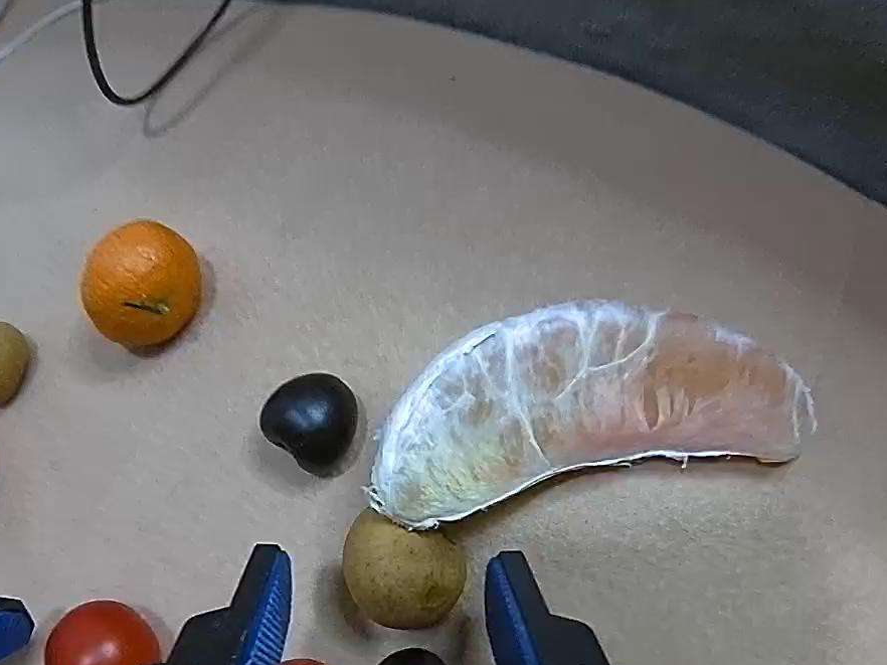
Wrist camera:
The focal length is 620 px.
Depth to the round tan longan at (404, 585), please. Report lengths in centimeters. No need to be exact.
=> 13 centimetres
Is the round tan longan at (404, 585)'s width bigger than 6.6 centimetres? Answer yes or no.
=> no
